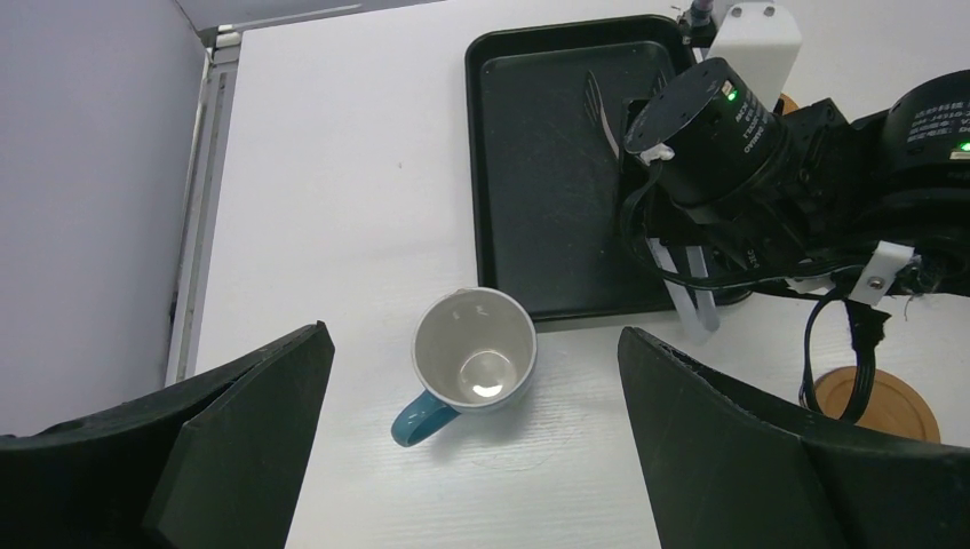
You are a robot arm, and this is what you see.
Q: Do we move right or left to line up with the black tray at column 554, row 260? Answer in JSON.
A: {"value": "right"}
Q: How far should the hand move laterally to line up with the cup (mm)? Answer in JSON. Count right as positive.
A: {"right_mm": -12}
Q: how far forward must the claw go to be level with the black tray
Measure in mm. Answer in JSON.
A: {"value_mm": 221}
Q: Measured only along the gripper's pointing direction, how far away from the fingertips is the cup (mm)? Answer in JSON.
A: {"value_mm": 132}
